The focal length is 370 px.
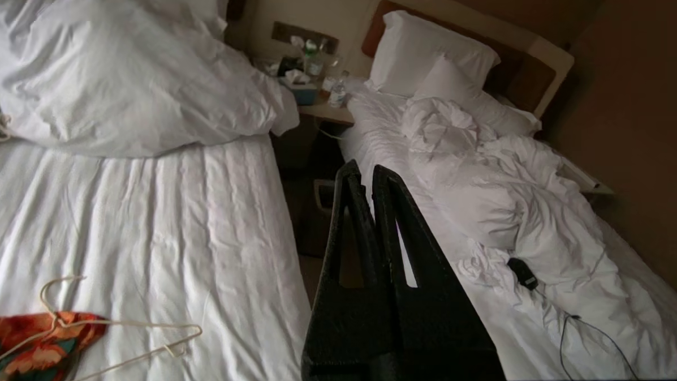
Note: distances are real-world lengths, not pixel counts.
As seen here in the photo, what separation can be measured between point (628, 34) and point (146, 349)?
2.77m

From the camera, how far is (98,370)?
59.4 centimetres

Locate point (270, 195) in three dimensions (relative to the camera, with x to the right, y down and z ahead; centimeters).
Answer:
(-19.7, 1.3, 106.7)

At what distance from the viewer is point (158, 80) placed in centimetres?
95.3

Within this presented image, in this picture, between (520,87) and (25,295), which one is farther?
(520,87)

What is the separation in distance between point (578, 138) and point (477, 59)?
0.92 metres

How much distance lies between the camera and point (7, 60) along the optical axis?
84.4 centimetres

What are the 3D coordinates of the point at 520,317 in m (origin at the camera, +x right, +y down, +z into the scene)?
(0.508, 0.355, 1.022)

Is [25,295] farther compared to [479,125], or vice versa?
[479,125]

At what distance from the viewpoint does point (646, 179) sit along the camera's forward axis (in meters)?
2.00

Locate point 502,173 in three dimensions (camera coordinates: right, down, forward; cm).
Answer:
(53.2, -5.5, 118.7)

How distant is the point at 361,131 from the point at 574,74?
5.582ft

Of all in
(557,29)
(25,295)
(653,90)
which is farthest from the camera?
(557,29)

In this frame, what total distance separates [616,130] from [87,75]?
2587 millimetres

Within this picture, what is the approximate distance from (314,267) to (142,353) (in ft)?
3.46

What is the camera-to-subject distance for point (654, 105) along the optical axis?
198.1 centimetres

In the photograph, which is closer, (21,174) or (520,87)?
(21,174)

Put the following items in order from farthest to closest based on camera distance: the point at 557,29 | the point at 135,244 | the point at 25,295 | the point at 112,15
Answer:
1. the point at 557,29
2. the point at 112,15
3. the point at 135,244
4. the point at 25,295

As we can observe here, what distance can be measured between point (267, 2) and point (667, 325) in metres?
1.94

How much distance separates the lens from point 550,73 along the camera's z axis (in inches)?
86.06

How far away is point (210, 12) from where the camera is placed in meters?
1.48

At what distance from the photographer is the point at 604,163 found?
2.21 metres

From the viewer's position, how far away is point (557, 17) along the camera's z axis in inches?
88.06
